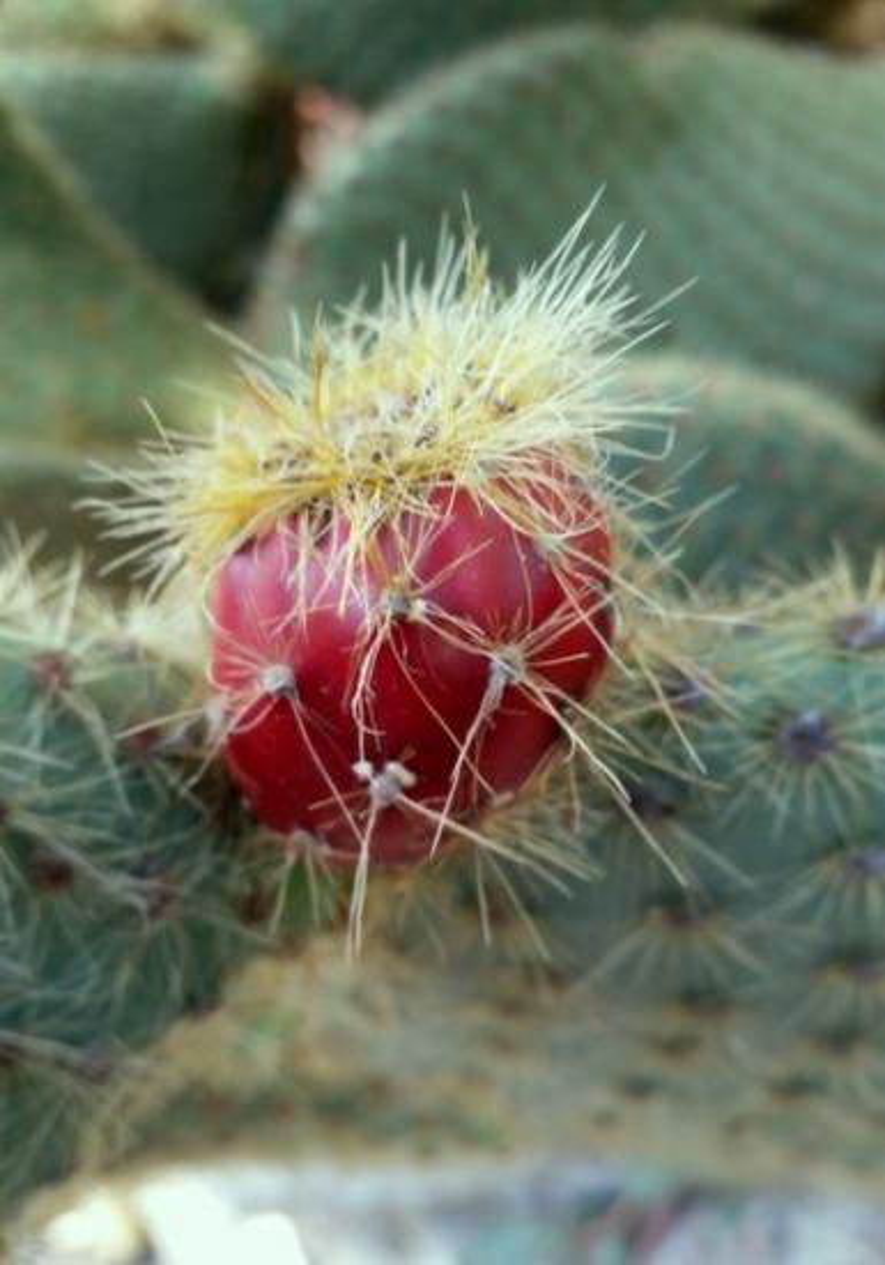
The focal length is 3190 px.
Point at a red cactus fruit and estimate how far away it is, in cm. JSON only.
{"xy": [410, 658], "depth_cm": 27.8}
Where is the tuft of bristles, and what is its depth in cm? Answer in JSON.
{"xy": [401, 405], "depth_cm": 28.9}
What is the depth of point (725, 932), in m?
0.345
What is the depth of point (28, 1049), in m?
0.320
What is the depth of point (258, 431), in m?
0.296
